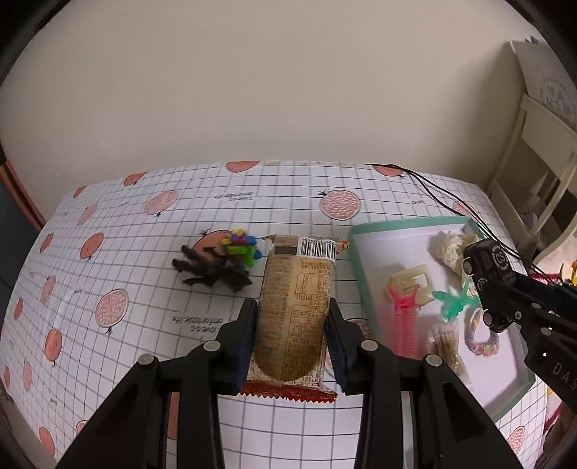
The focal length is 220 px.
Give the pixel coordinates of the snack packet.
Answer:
[294, 310]

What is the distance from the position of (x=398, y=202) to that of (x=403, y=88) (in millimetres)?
234

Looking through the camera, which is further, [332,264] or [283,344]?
[332,264]

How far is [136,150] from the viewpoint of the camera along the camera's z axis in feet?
1.377

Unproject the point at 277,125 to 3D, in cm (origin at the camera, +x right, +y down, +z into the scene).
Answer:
(-2.0, -24.3, 38.9)

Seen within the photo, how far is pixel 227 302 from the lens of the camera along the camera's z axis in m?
0.244

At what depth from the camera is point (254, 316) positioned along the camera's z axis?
4.18 inches

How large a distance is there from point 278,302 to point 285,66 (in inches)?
15.75

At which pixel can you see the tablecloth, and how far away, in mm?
(144,224), 330 mm

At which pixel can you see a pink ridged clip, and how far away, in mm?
(404,325), 181 mm

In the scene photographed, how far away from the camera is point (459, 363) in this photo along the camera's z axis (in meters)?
0.151

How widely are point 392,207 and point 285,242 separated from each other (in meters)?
0.268

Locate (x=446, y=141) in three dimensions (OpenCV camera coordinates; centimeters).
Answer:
(35.7, -23.9, 36.1)

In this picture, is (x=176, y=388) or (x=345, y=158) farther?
(x=345, y=158)

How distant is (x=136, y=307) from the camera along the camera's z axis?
0.238m

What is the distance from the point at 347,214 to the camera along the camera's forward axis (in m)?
0.318

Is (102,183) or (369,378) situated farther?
(102,183)

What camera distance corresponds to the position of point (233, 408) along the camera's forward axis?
17.1 centimetres

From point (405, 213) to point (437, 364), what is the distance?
305 millimetres

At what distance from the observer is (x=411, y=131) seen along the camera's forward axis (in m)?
0.364
